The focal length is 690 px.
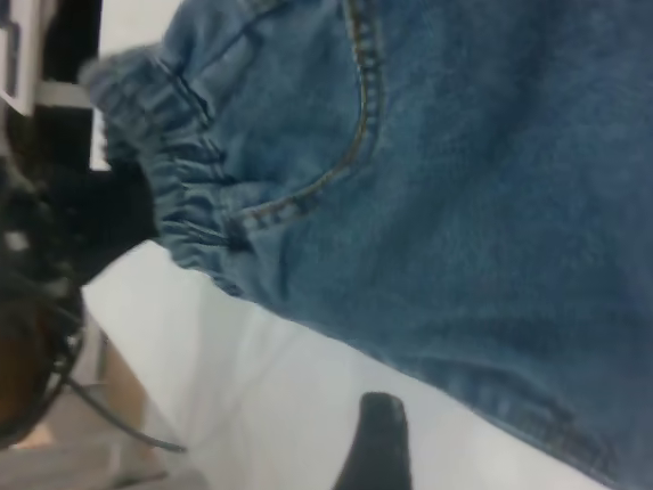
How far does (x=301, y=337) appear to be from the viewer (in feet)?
1.296

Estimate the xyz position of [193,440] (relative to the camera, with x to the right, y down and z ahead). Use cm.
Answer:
(-10.0, 14.6, 51.7)

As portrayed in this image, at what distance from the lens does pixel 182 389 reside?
52.7 centimetres

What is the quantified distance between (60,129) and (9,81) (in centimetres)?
15.0

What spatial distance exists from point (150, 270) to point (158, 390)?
0.099m

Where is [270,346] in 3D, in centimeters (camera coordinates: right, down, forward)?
(-3.4, 6.3, 42.3)

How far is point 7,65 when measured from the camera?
1.477m

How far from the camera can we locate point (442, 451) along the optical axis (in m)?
0.308

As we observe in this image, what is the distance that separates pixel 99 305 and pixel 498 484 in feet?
1.626

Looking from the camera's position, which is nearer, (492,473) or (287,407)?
(492,473)

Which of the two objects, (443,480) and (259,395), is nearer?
(443,480)

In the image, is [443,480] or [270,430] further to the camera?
[270,430]

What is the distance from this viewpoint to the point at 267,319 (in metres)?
0.424

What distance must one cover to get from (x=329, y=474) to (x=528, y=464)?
131 millimetres

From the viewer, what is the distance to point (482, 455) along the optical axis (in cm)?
29.0

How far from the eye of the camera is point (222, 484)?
1.563ft

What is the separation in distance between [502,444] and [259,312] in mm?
192

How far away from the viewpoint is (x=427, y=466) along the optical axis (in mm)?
316

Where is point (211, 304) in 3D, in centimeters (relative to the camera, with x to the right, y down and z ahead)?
(-8.1, 4.2, 48.4)

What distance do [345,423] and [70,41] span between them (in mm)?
1463

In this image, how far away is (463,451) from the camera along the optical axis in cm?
29.8
